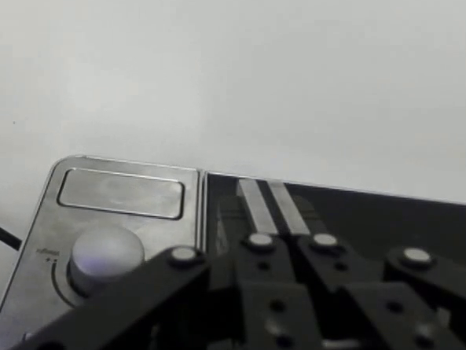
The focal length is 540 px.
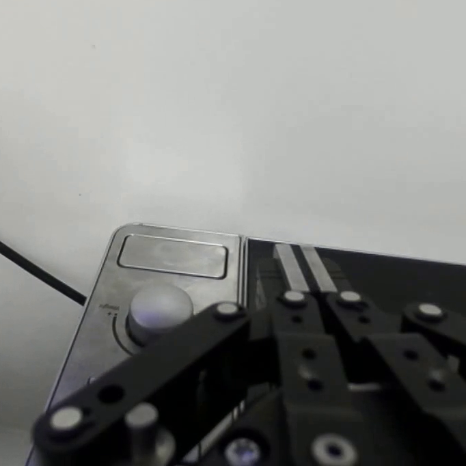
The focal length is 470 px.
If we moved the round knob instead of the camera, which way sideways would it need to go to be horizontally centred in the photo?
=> right
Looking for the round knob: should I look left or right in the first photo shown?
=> left
